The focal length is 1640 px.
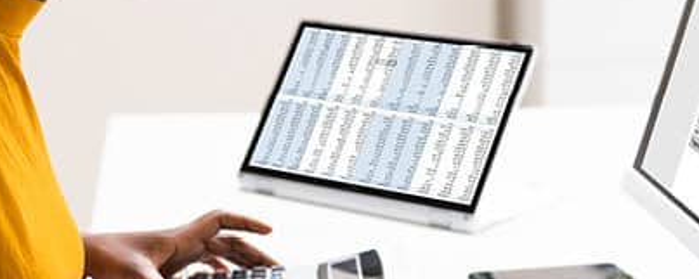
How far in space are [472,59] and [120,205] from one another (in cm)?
39

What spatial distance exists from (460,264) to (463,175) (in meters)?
0.13

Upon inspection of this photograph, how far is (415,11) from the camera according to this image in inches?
113

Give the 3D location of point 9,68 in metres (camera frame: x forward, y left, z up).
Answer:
(1.14, 0.24, 0.05)

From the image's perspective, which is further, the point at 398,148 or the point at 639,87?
the point at 639,87

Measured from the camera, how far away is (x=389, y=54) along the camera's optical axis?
1695mm

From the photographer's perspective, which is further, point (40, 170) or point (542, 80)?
point (542, 80)

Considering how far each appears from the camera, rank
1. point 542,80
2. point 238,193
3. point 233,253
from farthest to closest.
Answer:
point 542,80 > point 238,193 > point 233,253

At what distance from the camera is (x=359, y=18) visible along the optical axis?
286cm

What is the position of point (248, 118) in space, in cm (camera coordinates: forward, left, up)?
(206, 13, 3)

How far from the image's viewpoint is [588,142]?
1.93m

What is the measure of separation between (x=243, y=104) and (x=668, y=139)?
1.56 meters

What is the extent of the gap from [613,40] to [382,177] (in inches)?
50.1

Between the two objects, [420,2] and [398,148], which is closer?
[398,148]

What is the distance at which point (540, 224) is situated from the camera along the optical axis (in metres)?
1.61

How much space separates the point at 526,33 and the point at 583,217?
4.17 ft

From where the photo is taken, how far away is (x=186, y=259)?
144 cm

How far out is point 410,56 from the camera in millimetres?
1685

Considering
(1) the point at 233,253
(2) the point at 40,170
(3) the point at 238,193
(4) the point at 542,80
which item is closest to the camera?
(2) the point at 40,170

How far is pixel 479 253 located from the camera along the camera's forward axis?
1510mm

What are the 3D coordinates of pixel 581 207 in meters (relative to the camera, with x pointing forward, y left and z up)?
(1.66, -0.24, -0.07)

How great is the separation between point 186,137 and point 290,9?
36.0 inches

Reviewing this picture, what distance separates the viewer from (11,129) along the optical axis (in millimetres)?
1117
